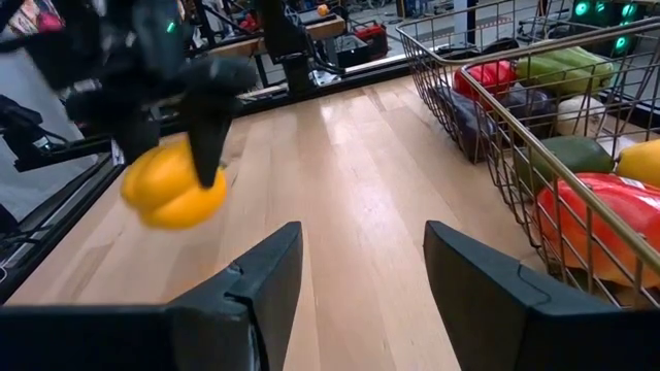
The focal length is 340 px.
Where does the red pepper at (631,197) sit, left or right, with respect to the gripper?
right

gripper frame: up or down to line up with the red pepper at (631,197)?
down

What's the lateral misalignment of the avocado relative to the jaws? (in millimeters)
199 mm to the right

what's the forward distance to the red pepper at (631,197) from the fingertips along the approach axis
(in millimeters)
roughly 86 mm

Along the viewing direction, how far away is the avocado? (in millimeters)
roughly 280 mm

